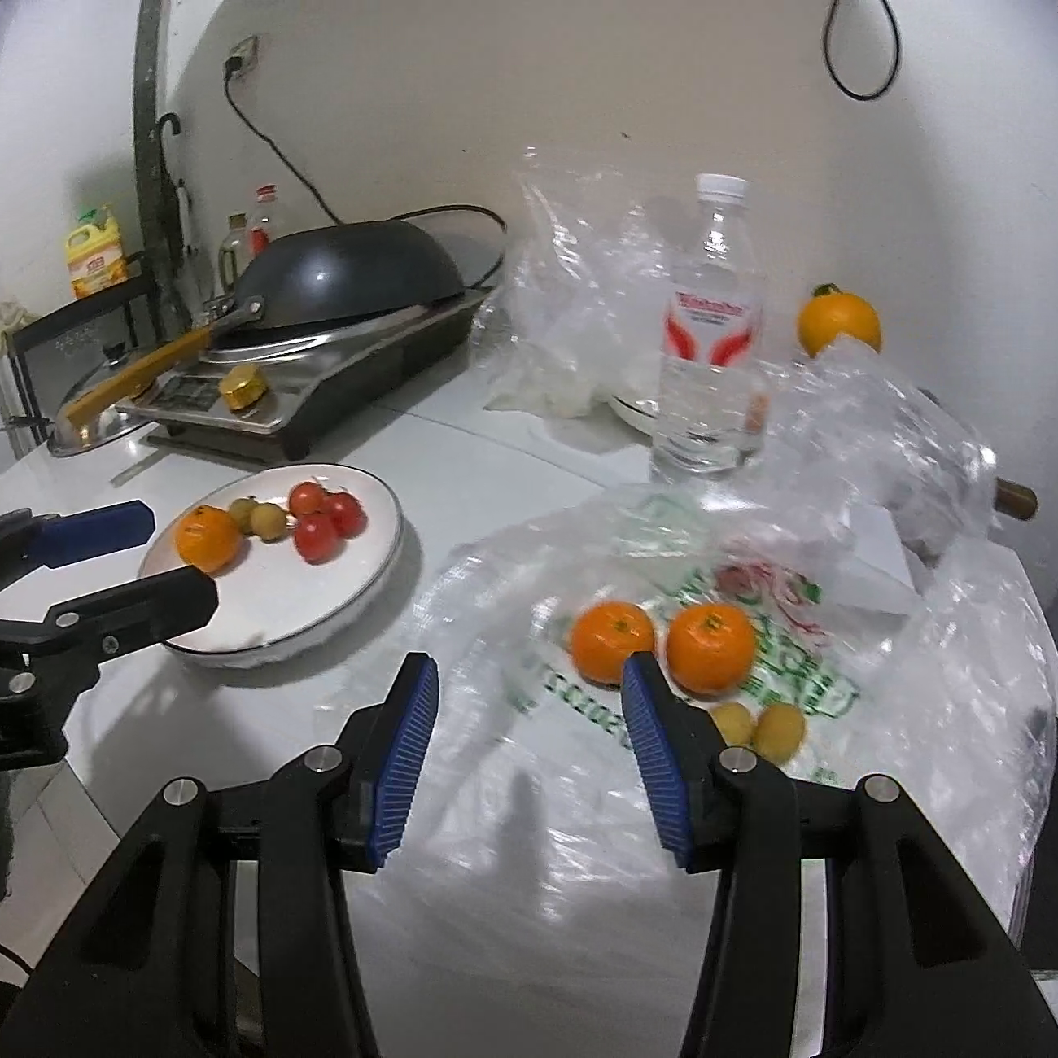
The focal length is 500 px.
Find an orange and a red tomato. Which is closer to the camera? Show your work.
Orange: at (606, 633), depth ≈ 21.6 cm
Red tomato: at (316, 541), depth ≈ 28.1 cm
Depths: 21.6 < 28.1
Closer: orange
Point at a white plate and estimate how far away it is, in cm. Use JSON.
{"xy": [281, 604], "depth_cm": 26.3}
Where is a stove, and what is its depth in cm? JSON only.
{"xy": [321, 376], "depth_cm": 36.2}
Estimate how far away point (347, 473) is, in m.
0.330
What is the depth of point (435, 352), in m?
0.568
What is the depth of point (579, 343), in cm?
34.2
